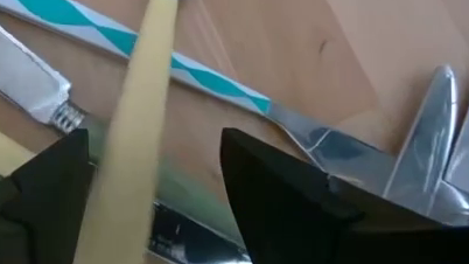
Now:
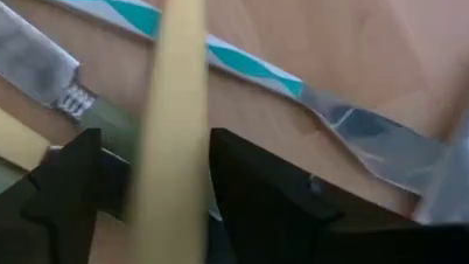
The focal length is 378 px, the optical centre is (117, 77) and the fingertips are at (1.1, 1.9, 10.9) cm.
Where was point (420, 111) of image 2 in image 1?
[375, 127]
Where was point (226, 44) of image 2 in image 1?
[204, 68]
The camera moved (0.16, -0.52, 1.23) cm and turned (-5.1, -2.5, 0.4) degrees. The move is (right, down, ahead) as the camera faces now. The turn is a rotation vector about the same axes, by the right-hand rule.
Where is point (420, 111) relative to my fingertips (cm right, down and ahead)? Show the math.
In image 1: (375, 127)
Lens distortion: small
Corrected for the turn = (375, 127) rotated by (5.1, 2.5, -0.4) degrees = (398, 92)
Disparity in x = 398 - 420 = -22 px
Pixels from centre = 398 - 117 = 281 px
Depth = (focal length * move right - pixels from centre * move ahead) / disparity = (378 * 0.16 - 281 * 1.23) / (-22) = (60.48 - 345.63) / (-22) = -285.15 / (-22) = 13.0 cm
Right of the camera ≈ 10.6 cm
Down from the camera ≈ 1.2 cm
Offset = (right, down, depth) - fingertips = (10.6, 1.2, 13.0) - (1.1, 1.9, 10.9) = (9.5, -0.7, 2.1) cm
Between the fingers? no
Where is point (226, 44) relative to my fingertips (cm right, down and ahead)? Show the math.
In image 1: (204, 68)
Lens distortion: small
Corrected for the turn = (204, 68) rotated by (5.1, 2.5, -0.4) degrees = (222, 33)
Disparity in y = 33 - 44 = -11 px
Pixels from centre = 33 - 77 = -44 px
Depth = (focal length * move down - pixels from centre * move ahead) / disparity = (378 * (-0.52) - (-44) * 1.23) / (-11) = (-196.56 - (-54.12)) / (-11) = -142.44 / (-11) = 12.9 cm
Right of the camera = (x - centre x) * depth / focal length = (226 - 117) * 12.9 / 378 = 3.7 cm
Down from the camera = (y - centre y) * depth / focal length = (44 - 77) * 12.9 / 378 = -1.1 cm
Offset = (right, down, depth) - fingertips = (3.7, -1.1, 12.9) - (1.1, 1.9, 10.9) = (2.6, -3.0, 2.0) cm
Between the fingers? no
